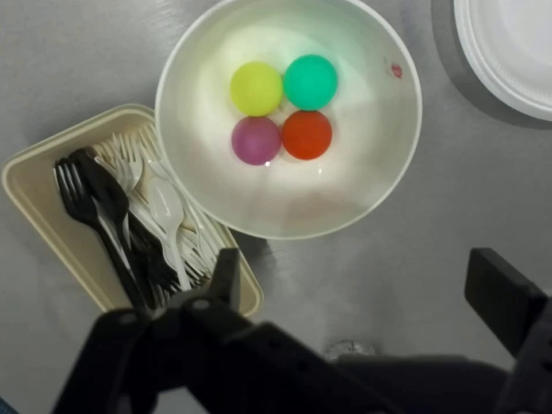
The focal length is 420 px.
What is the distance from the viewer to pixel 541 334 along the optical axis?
0.314 ft

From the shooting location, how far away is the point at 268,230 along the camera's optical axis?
32.3 cm

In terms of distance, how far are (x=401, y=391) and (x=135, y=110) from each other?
274mm

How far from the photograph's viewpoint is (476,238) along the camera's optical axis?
0.409 metres

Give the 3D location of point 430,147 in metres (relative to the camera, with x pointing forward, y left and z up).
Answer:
(0.366, -0.133, 0.051)

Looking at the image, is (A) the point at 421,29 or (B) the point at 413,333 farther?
(B) the point at 413,333

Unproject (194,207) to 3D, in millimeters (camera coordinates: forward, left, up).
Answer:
(379, 74, 0)

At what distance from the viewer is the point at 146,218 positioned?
1.279 ft

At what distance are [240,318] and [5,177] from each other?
30.7 cm

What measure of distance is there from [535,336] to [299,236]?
0.228 metres

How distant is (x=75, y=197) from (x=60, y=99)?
0.084 metres

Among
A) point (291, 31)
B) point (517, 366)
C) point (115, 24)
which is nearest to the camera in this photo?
point (517, 366)

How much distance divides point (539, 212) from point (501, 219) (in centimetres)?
3.3

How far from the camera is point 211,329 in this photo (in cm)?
10.4

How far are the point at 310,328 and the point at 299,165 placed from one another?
0.207m

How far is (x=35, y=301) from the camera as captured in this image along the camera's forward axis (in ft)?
1.511

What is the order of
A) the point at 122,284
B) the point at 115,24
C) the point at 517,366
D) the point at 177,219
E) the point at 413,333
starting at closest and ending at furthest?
1. the point at 517,366
2. the point at 115,24
3. the point at 177,219
4. the point at 122,284
5. the point at 413,333

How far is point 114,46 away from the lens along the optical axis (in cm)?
33.1

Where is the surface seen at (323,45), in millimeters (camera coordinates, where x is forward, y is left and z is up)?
(308, -34, 118)

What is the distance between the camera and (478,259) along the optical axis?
0.151 metres

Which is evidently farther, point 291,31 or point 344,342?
point 344,342

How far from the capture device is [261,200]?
0.341 metres

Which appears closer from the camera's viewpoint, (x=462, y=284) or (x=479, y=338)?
(x=462, y=284)
